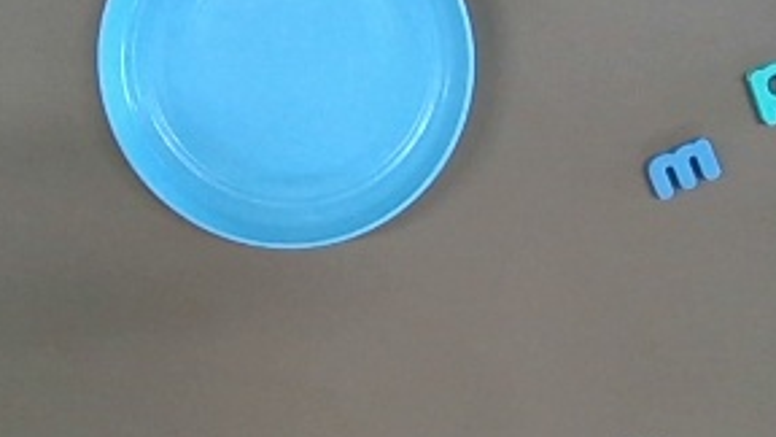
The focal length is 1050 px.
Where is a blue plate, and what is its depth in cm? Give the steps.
Pixel: (289, 57)
Endpoints: (98, 60), (472, 60)
Size in the image = 472 - 98 = 374 px
Real size: about 19.7 cm
Distance = focal length * real size / size in the image = 1050 * 19.7 / 374 = 55.3 cm
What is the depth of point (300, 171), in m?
0.570
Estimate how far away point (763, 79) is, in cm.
55.9
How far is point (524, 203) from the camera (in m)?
0.577
